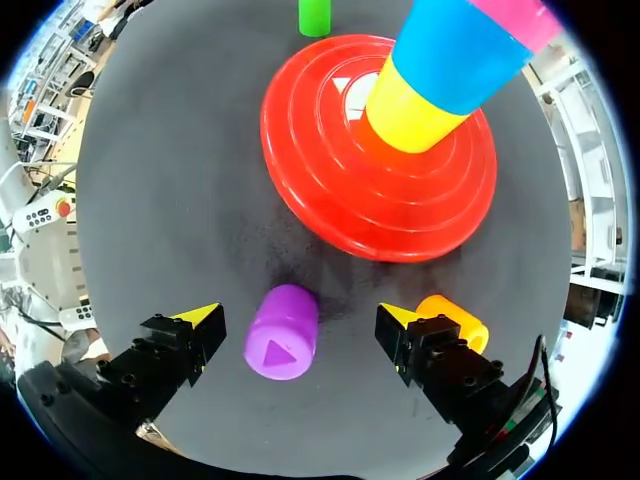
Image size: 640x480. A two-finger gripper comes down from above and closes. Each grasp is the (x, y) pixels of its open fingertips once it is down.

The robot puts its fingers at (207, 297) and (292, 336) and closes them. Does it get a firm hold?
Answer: No

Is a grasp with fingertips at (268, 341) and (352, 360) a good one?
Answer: No

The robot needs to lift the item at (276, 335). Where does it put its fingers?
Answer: [[241, 308], [333, 338]]

